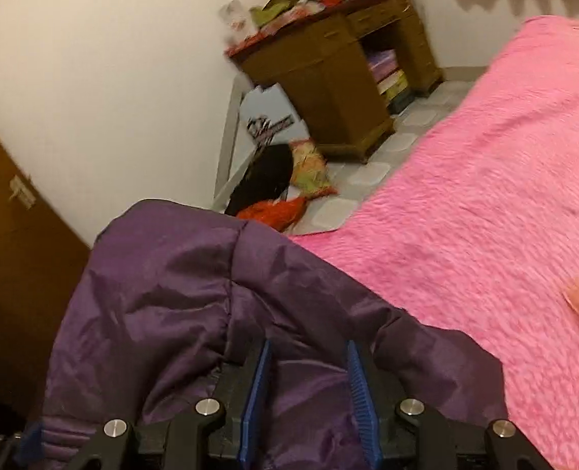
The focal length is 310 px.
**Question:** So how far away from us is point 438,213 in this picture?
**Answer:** Roughly 222 millimetres.

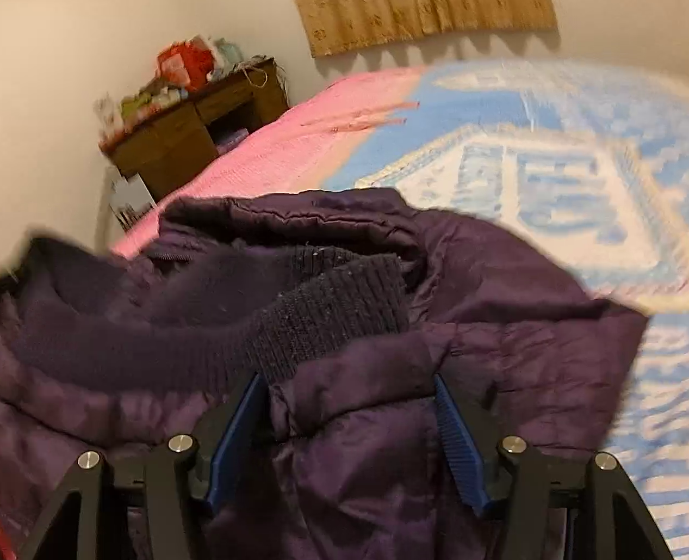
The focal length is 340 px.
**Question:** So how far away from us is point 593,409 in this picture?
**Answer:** Roughly 98 millimetres.

